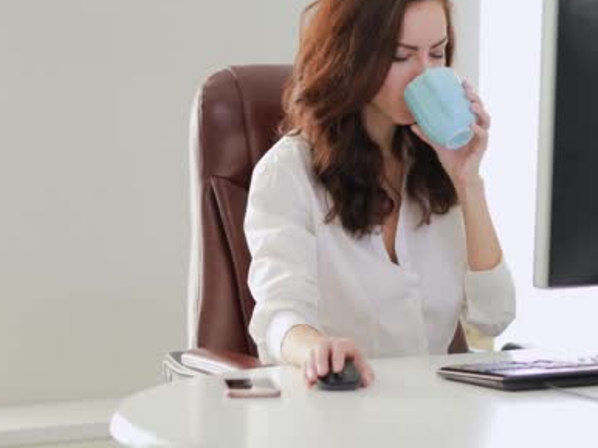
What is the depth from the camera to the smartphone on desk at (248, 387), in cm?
257.6
